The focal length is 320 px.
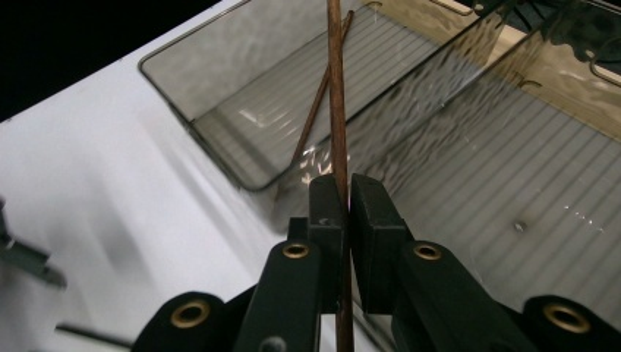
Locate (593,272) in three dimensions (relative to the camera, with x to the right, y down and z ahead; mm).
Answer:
(179, 61, 200)

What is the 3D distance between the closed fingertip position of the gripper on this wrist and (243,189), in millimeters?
77

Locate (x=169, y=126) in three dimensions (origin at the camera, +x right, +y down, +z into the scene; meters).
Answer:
(-0.136, -0.047, 0.306)

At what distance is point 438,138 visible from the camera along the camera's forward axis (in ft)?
0.720

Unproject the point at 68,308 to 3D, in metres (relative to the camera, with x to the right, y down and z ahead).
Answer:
(-0.176, 0.096, 0.230)

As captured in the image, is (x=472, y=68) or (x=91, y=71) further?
(x=91, y=71)

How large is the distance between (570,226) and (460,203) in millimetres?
71

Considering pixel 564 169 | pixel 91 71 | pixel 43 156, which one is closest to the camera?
pixel 564 169

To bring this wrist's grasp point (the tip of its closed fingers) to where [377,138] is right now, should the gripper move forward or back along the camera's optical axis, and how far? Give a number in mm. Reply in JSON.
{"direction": "forward", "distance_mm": 118}

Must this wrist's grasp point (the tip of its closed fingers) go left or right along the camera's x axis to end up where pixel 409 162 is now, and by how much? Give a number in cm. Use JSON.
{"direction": "right", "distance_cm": 5.6}

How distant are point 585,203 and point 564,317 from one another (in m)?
0.226

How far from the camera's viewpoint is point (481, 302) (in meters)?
0.053

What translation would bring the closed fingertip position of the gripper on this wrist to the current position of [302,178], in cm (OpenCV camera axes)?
(-1.3, -0.5, 7.6)

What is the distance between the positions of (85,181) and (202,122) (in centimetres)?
11.6

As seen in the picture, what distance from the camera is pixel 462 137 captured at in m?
0.259

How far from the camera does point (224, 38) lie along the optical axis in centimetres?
27.2

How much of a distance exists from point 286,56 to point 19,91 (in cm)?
34.1

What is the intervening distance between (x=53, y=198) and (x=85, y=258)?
2.96 inches

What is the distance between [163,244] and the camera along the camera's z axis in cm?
24.6

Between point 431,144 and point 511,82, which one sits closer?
point 431,144

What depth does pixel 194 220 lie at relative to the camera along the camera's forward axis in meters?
0.253

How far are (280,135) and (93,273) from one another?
0.182 metres

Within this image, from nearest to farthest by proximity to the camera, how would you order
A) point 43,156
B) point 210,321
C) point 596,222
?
1. point 210,321
2. point 596,222
3. point 43,156

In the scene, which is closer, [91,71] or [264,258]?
[264,258]

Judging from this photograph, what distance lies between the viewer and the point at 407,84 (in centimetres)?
20.3

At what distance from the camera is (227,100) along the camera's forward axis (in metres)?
0.312

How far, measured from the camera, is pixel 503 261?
0.686 feet
